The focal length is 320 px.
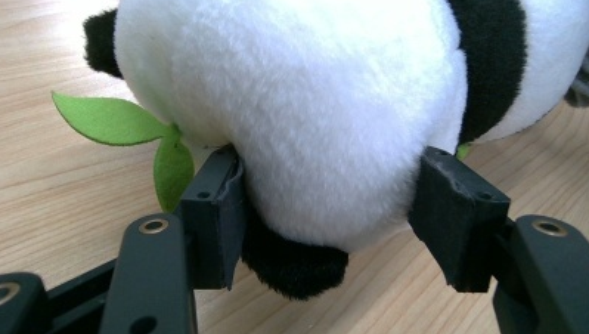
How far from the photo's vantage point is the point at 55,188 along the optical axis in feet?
0.459

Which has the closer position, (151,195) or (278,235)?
(278,235)

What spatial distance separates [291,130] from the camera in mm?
88

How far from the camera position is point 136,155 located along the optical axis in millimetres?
160

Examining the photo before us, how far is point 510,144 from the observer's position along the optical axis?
0.244m

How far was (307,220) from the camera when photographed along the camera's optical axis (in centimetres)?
9.2

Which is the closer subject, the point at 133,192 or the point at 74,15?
the point at 133,192

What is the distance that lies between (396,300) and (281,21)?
4.98 inches

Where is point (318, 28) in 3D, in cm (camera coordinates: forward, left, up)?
(8.5, -0.6, 3.7)

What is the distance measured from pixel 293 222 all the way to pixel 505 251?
0.049 m

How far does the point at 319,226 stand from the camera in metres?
0.096

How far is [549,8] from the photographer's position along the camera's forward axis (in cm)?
9.9

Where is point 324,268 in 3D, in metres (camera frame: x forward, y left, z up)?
(0.100, -0.009, -0.031)

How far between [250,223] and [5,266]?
99mm

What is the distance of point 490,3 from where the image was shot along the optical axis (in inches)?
3.80

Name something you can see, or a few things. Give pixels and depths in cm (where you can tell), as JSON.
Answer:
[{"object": "white fur", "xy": [300, 98], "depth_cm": 8.6}, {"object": "green felt leaf", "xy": [108, 120]}]

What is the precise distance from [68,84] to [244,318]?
0.160m
